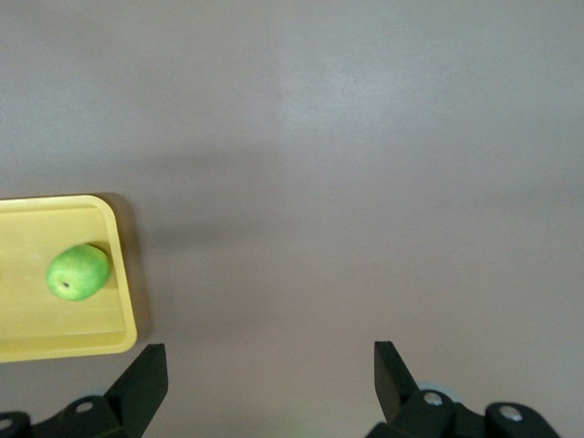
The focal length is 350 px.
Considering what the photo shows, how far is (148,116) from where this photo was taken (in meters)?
0.511

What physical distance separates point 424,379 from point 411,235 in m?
0.288

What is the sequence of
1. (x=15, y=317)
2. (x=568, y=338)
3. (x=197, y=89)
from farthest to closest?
(x=568, y=338) → (x=15, y=317) → (x=197, y=89)

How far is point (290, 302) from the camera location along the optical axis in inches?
23.69

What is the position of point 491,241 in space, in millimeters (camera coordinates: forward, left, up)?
(591, -332, -35)

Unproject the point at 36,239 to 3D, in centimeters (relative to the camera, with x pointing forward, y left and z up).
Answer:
(54.5, 40.3, -3.0)

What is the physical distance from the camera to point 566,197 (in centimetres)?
57.8

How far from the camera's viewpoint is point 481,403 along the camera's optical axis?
26.86 inches

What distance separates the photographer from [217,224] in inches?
22.00

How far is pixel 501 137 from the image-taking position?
545 millimetres

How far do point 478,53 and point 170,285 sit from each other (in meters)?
0.594

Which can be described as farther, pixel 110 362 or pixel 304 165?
pixel 110 362

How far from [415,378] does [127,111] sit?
669 millimetres

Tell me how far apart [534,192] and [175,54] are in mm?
594

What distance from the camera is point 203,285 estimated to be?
1.921ft

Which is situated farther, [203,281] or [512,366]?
[512,366]

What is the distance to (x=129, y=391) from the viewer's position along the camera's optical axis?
114mm

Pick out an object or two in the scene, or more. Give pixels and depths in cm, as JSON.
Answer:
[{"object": "tray", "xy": [55, 338], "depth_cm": 58.6}, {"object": "apple", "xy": [78, 270], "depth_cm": 49.5}]
